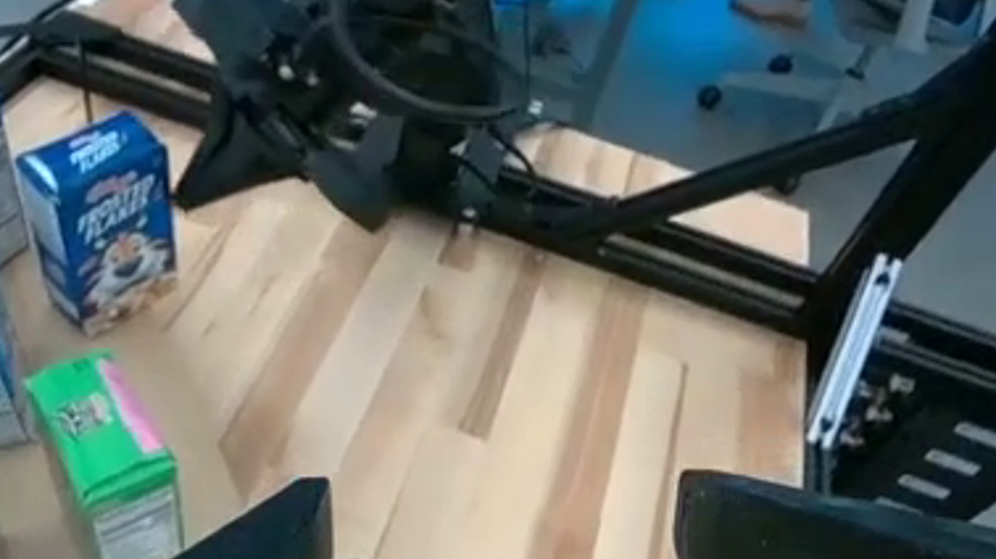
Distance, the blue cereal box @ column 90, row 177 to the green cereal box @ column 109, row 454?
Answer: It comes to 19.2 cm.
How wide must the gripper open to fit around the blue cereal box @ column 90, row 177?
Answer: I'd put it at 8.3 cm.
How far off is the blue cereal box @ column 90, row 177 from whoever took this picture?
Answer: Roughly 47.6 cm from the viewpoint.
